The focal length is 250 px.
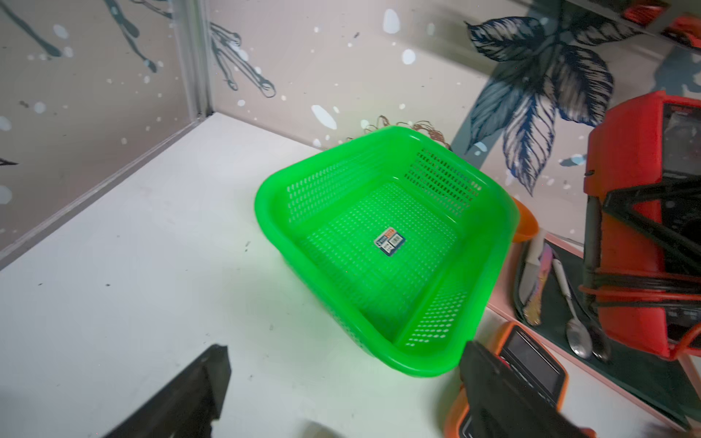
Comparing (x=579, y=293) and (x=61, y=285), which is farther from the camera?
(x=579, y=293)

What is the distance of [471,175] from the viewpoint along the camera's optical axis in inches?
17.34

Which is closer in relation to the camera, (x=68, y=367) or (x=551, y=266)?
(x=68, y=367)

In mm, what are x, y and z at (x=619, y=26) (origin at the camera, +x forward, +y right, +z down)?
(380, 424, -272)

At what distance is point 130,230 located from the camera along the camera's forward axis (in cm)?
31.0

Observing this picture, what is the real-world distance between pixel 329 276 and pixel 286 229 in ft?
0.281

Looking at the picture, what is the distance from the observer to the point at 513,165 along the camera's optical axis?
1.779 ft

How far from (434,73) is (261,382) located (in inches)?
20.61

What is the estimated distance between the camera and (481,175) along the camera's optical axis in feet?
1.432

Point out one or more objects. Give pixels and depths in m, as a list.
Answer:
- sticker [389,241]: 0.404 m

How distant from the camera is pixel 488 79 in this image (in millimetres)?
454

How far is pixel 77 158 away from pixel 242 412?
402 mm

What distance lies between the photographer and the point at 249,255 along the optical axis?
1.082ft

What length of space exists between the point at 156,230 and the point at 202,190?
84 millimetres

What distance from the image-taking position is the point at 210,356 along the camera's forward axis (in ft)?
0.272

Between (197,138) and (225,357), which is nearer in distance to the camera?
(225,357)

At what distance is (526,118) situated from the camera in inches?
19.02

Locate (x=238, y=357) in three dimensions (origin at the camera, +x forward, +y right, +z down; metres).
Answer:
(0.253, -0.111, 0.138)
